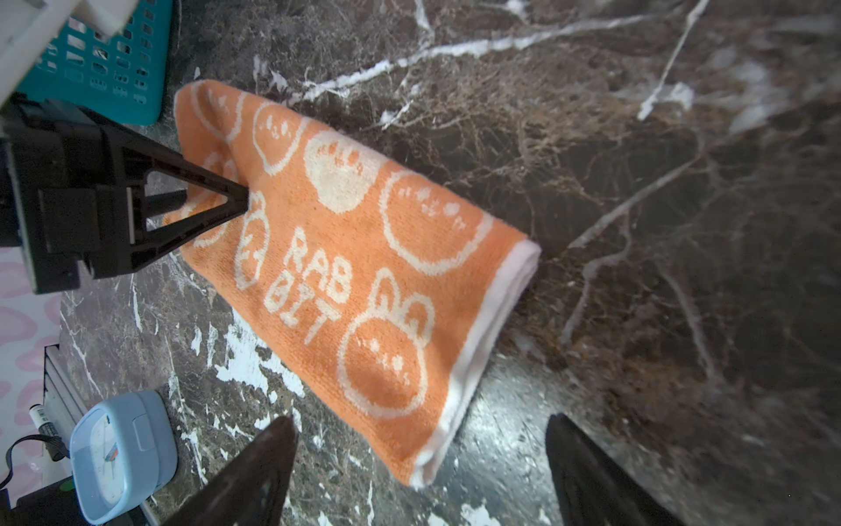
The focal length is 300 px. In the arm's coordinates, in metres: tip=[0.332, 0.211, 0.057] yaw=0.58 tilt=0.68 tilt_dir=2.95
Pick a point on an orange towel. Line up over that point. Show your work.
Orange towel: at (369, 272)
Spot straight below the gripper: (458, 390)
Offset right in the picture ≈ -0.048 m
Offset up in the picture ≈ 0.046 m
Picture right, in the arm's axes = (cos(yaw), sin(yaw)) = (cos(0.58), sin(0.58)) = (0.836, 0.548)
Picture up, in the arm's axes = (-sin(yaw), cos(yaw)) = (-0.548, 0.836)
Move = offset right · picture right + offset up · picture up = -0.048 · (0.836, 0.548) + 0.046 · (-0.548, 0.836) = (-0.065, 0.012) m
Target = tip + move = (0.332, 0.211) + (-0.065, 0.012) = (0.267, 0.223) m
Distance to move = √((-0.065)² + 0.012²) = 0.066 m
Lined up already (within 0.02 m)? 0.066 ≥ 0.02, so no
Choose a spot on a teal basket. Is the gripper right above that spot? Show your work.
Teal basket: at (103, 73)
Spot straight below the gripper: (458, 390)
Offset right in the picture ≈ -0.284 m
Offset up in the picture ≈ 0.189 m
Picture right, in the arm's axes = (cos(yaw), sin(yaw)) = (cos(0.58), sin(0.58)) = (0.836, 0.548)
Picture up, in the arm's axes = (-sin(yaw), cos(yaw)) = (-0.548, 0.836)
Move = offset right · picture right + offset up · picture up = -0.284 · (0.836, 0.548) + 0.189 · (-0.548, 0.836) = (-0.341, 0.002) m
Target = tip + move = (0.332, 0.211) + (-0.341, 0.002) = (-0.009, 0.213) m
Distance to move = √((-0.341)² + 0.002²) = 0.341 m
Lined up (within 0.02 m)? 0.341 ≥ 0.02, so no
